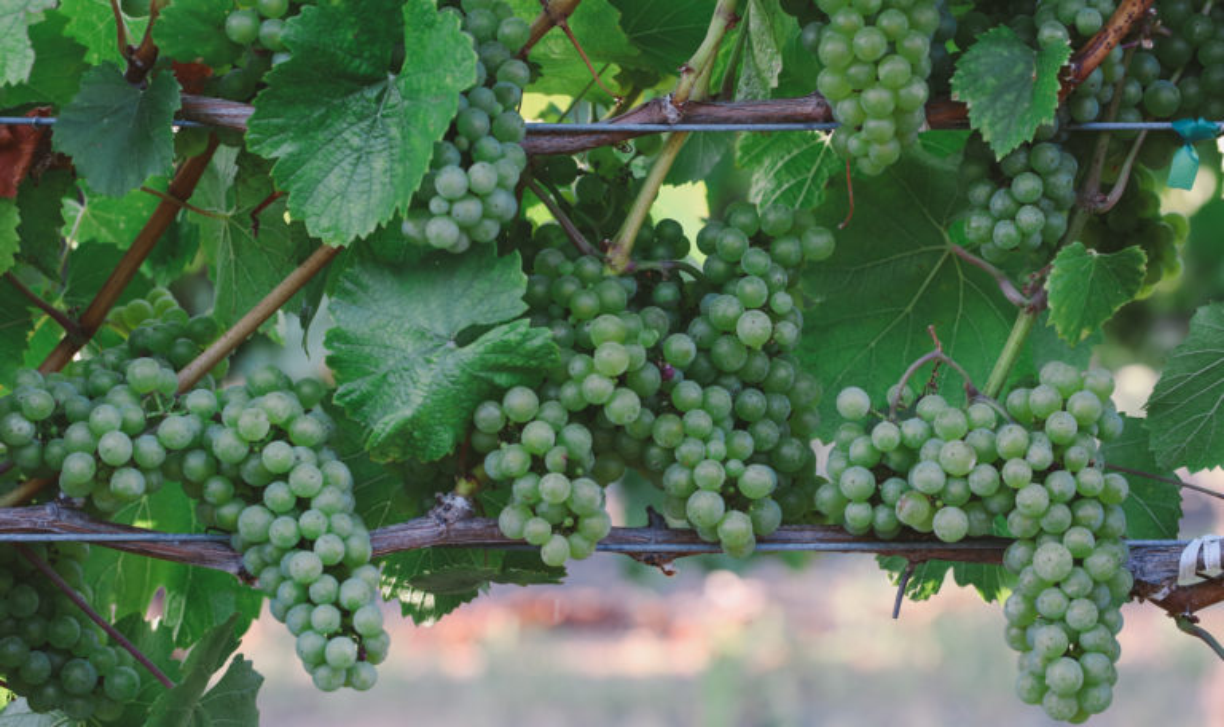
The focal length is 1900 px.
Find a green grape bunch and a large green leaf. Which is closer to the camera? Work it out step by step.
Green grape bunch: pixel (663, 386), depth: about 71.6 cm
Large green leaf: pixel (898, 286), depth: about 81.5 cm
Comparison: 71.6 < 81.5
Closer to the camera: green grape bunch
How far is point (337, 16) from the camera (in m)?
0.67
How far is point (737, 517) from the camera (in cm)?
69.9
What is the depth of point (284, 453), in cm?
68.1
